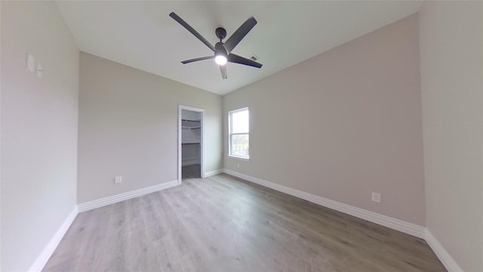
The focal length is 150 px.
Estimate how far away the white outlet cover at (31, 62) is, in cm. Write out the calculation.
Opposite edges: (31, 54), (31, 71)
Real span ≈ 14.5 cm
Apparent span = 71 - 54 = 17 px
Distance = focal length · real span / apparent span = 150 · 14.5 / 17 = 127.9 cm
